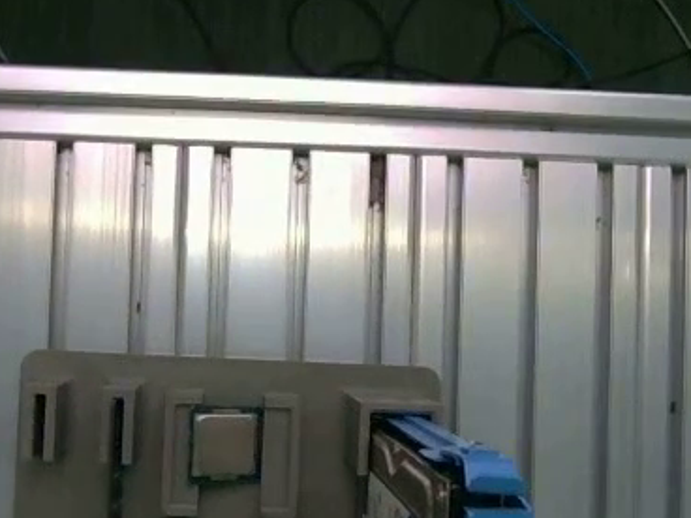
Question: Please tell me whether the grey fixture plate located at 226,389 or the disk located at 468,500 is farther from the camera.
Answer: The grey fixture plate

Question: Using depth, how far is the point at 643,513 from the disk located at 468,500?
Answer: About 21.8 cm

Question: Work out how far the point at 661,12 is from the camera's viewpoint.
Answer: About 135.8 cm

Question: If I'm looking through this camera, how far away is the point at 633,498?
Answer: About 40.0 cm

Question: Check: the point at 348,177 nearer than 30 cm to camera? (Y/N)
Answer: N

